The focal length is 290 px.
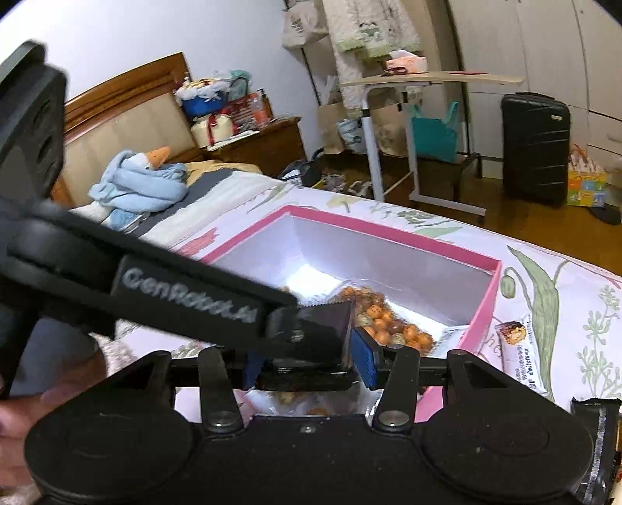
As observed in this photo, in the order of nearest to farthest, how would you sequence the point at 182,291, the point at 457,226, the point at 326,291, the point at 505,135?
the point at 182,291 < the point at 326,291 < the point at 457,226 < the point at 505,135

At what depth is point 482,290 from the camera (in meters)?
0.231

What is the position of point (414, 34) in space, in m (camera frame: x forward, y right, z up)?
(1.092, 0.567, 1.252)

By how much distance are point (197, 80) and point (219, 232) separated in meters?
0.967

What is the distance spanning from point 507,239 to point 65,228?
1.657 ft

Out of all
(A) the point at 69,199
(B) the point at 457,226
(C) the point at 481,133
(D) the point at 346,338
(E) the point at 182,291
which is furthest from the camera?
(C) the point at 481,133

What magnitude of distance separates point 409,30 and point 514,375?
5.444 feet

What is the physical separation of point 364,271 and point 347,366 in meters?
0.239

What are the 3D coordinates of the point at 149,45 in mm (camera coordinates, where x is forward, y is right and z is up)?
(944, -781, 1098)

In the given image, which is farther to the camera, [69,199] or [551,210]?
[551,210]

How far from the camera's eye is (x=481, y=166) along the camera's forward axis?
137.5cm

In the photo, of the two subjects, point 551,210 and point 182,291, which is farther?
point 551,210

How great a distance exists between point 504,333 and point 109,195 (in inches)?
43.59

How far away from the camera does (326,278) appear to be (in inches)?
16.63

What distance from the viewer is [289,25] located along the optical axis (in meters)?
1.310

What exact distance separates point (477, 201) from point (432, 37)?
959 mm

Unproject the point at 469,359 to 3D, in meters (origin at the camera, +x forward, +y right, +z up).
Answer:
(0.083, 0.054, -0.030)

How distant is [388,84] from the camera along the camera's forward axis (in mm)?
749

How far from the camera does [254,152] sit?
1.192 m

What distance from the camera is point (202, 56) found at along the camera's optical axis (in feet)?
3.746

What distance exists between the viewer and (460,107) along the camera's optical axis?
116.0cm

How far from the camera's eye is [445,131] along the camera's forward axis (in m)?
1.209

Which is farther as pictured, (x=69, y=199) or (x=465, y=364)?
(x=69, y=199)
